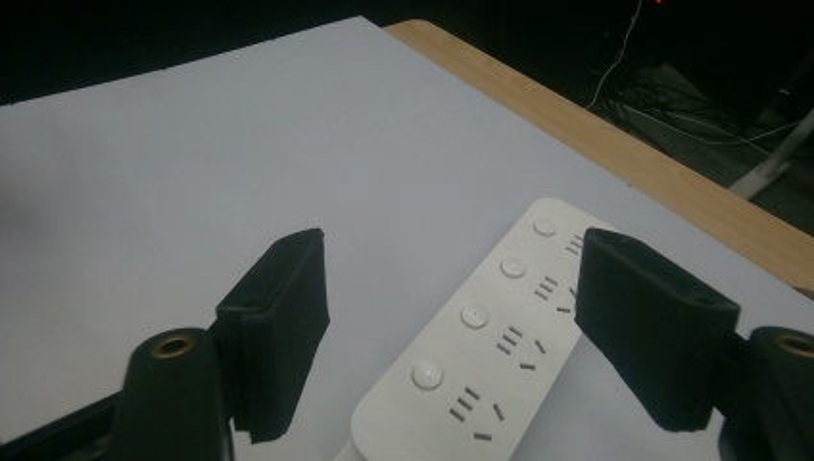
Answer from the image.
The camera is 230 mm above the table.
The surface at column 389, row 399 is 31 mm above the table.
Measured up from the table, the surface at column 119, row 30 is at 23 mm.
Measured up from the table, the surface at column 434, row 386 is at 33 mm.
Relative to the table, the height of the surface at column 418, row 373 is 33 mm.
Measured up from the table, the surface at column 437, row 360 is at 32 mm.
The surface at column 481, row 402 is 32 mm above the table.
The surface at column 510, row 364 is 32 mm above the table.
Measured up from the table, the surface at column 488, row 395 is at 32 mm.
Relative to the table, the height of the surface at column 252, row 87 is 0 mm.
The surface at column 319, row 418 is 0 mm above the table.
